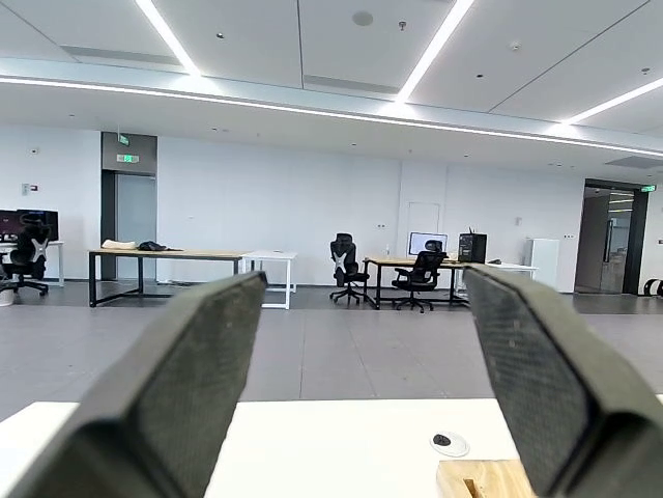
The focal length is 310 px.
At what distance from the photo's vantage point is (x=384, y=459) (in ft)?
1.43

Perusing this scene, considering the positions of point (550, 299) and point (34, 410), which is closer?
point (550, 299)

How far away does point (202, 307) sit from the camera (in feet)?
0.22

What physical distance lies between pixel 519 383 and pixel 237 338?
0.221ft

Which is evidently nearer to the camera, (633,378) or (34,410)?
(633,378)

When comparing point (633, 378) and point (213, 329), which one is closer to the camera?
point (633, 378)

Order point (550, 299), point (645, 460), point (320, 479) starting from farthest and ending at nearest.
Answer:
point (320, 479) → point (550, 299) → point (645, 460)

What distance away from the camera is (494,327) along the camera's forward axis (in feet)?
0.26

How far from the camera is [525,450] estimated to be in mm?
68

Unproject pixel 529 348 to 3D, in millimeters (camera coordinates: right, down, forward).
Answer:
(36, 17, 63)

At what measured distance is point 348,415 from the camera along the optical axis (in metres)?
0.53

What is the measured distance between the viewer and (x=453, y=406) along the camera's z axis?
582 mm

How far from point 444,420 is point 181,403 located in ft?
1.85

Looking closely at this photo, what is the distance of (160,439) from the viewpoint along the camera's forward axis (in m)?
0.05

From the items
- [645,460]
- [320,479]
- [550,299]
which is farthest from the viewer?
[320,479]

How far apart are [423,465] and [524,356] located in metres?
0.45

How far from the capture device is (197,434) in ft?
0.21

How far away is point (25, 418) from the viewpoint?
462 mm

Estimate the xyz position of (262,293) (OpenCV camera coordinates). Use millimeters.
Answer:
(-28, 9, 98)

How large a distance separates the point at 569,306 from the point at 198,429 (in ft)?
0.26

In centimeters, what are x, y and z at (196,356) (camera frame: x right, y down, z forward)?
(-3.1, 1.8, 6.3)

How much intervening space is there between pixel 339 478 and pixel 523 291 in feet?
1.39
